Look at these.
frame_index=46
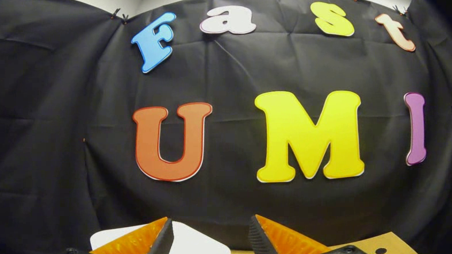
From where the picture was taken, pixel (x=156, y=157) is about 60.5 cm away.
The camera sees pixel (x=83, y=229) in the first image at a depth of 50.2 cm.
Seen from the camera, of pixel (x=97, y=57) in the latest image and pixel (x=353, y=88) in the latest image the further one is pixel (x=97, y=57) in the latest image.
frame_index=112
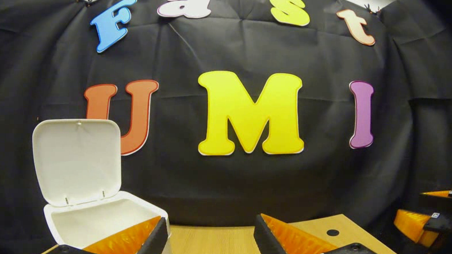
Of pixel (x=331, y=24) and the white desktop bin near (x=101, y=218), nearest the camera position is the white desktop bin near (x=101, y=218).
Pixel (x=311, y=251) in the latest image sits 7.3 cm from the camera.
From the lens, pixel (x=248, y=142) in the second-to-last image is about 54.3 cm away.
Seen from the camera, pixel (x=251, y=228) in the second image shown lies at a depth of 58.8 cm.
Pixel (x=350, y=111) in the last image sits 58.2 cm from the camera.
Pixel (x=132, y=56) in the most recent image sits 59.1 cm from the camera.
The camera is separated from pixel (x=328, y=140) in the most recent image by 57.3 cm.
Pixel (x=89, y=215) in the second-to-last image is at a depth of 55.6 cm.
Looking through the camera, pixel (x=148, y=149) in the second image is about 57.2 cm away.
